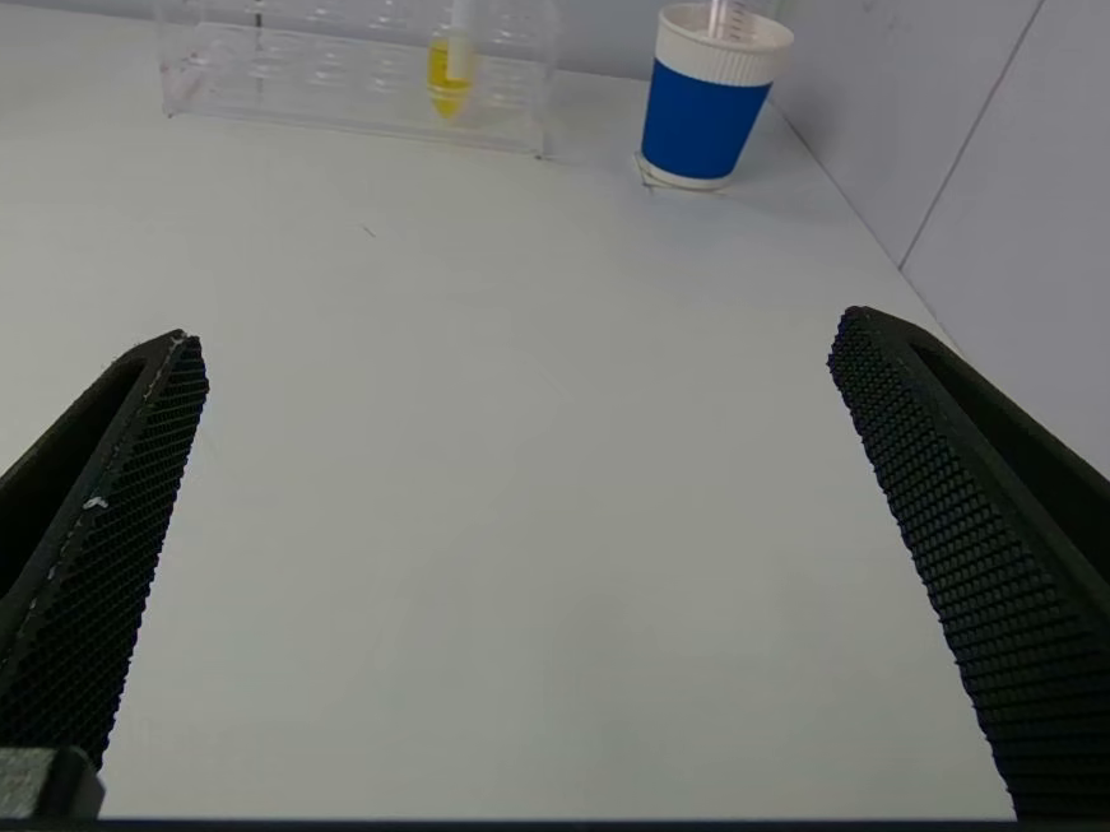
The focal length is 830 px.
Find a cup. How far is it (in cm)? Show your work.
Location: (716, 71)
Edges: (702, 188), (725, 33)
Apparent span = sqrt((725 - 702)^2 + (188 - 33)^2) = 157 px
Physical span: about 9.1 cm
Distance = focal length * physical span / apparent span = 830 * 9.1 / 157 = 48.1 cm
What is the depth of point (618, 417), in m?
0.334
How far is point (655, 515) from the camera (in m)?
0.295
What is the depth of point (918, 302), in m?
0.436
